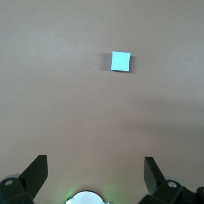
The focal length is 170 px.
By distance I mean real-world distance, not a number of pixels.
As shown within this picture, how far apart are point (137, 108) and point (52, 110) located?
330 mm

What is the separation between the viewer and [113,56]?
0.541 meters

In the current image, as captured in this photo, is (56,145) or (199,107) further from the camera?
(56,145)

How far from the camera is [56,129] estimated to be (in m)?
0.663

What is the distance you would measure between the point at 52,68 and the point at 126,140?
0.399 m

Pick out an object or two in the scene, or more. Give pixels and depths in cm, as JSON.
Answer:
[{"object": "table", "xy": [95, 163], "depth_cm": 67.8}]

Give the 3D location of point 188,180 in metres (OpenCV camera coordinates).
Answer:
(0.356, 0.324, 0.662)

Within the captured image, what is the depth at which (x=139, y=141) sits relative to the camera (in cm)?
64.9

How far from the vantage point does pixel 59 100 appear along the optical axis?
64.1 cm

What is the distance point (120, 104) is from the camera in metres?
0.628

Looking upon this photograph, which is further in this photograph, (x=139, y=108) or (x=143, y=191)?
(x=143, y=191)

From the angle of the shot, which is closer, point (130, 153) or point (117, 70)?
point (117, 70)

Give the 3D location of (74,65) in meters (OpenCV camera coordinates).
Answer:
(-0.103, -0.136, 0.614)

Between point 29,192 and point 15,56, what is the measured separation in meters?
0.616

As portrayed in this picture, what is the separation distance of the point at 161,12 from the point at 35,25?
44.8 cm

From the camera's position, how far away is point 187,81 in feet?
1.956

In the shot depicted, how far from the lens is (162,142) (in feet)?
2.108

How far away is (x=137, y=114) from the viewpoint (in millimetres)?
630
